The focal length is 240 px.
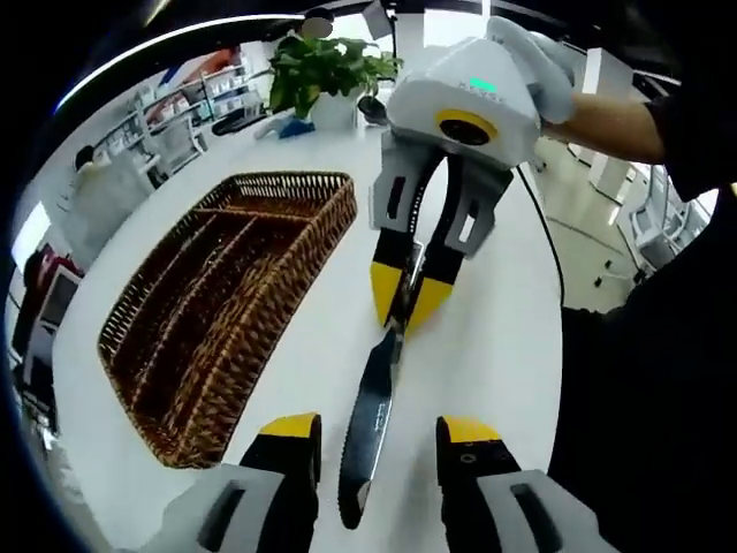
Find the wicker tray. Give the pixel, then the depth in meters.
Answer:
(219, 311), 0.212 meters

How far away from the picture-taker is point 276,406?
0.543 ft

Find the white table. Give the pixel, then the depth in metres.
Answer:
[484,346], 0.191 metres

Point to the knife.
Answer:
[374, 409]

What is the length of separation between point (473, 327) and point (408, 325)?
0.071m

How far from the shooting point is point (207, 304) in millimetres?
202

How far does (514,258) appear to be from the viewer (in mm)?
250

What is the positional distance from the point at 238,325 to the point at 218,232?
0.199 metres

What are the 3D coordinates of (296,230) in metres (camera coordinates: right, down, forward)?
(-0.089, -0.071, 0.238)

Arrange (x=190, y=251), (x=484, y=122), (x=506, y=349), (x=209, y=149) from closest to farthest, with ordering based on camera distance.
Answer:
1. (x=484, y=122)
2. (x=506, y=349)
3. (x=190, y=251)
4. (x=209, y=149)

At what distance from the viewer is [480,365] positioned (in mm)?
181

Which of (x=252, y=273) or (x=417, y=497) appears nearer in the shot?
(x=417, y=497)

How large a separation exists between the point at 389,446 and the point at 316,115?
0.750 metres

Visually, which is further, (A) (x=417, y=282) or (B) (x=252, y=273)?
(B) (x=252, y=273)

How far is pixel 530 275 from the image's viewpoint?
9.24 inches

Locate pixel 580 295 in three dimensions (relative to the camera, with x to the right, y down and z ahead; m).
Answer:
(1.033, -0.015, 0.946)

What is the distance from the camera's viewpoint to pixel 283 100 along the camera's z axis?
443 millimetres

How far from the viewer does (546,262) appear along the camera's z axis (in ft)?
0.809

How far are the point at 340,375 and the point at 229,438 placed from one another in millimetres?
113

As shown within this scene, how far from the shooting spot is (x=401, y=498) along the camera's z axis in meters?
0.125
